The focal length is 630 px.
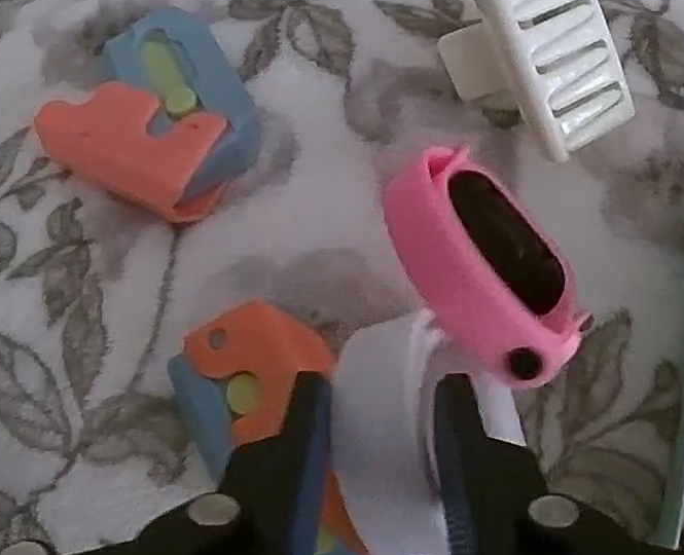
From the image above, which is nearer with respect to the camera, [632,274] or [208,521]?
[208,521]

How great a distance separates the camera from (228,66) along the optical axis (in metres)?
0.19

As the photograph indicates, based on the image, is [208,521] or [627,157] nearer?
[208,521]

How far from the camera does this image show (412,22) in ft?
0.67

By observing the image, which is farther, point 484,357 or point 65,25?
point 65,25

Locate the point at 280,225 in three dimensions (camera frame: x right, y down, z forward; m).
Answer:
(-0.018, -0.015, 0.186)

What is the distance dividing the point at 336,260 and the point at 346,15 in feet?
0.30

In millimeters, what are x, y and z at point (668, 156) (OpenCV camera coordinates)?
(100, -36, 173)

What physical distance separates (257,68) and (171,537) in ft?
0.55

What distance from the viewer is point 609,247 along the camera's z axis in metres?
0.17

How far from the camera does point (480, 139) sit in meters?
0.18

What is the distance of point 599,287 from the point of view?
0.541ft

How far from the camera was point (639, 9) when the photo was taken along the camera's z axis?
0.632 feet

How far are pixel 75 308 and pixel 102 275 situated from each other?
14mm

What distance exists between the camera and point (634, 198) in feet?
0.56

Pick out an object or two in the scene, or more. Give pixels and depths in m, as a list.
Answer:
- pink watch (477, 282): 0.125 m

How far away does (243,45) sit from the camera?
211mm

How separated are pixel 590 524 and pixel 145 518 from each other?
12.7 cm
